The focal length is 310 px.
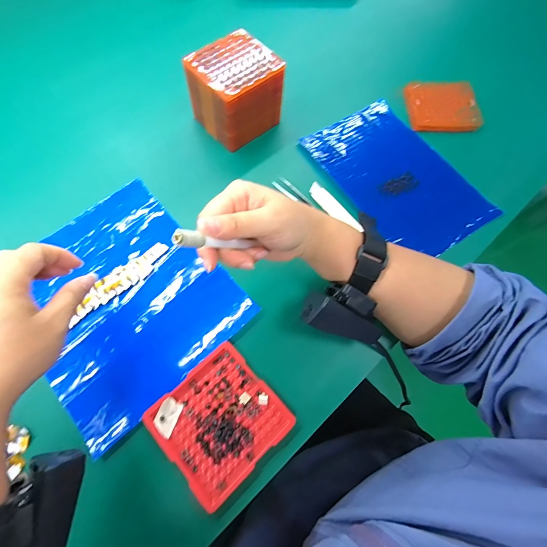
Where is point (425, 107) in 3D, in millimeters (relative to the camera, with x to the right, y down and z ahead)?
(212, -231, 428)

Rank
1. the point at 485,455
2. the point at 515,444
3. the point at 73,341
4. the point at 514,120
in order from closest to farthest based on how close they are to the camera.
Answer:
the point at 515,444 → the point at 485,455 → the point at 73,341 → the point at 514,120

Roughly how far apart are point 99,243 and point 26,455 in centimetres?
20.9

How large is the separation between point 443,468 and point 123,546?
0.892ft

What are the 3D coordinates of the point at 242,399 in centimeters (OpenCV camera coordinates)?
(-2.9, 11.8, 28.8)

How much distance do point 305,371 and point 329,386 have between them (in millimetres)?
28

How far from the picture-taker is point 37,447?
276 millimetres

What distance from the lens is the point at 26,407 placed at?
28.2 centimetres

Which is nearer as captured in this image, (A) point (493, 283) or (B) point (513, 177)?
(A) point (493, 283)

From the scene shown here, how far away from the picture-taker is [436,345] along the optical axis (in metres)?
0.269

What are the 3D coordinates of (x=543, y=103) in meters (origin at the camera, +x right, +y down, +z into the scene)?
(0.464, -0.293, 0.528)

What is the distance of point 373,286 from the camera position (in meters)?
0.273

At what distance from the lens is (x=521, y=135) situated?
673 millimetres

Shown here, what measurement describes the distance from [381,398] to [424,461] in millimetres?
229

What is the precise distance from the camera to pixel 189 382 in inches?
11.60

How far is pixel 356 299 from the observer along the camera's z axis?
26.2 centimetres

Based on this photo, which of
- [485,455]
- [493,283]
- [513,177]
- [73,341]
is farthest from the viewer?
[513,177]

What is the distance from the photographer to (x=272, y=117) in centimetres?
40.3

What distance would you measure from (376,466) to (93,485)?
277mm

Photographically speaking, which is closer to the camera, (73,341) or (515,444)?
(515,444)

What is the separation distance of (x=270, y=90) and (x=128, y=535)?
1.503ft

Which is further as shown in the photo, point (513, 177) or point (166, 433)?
point (513, 177)

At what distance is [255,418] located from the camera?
11.14 inches
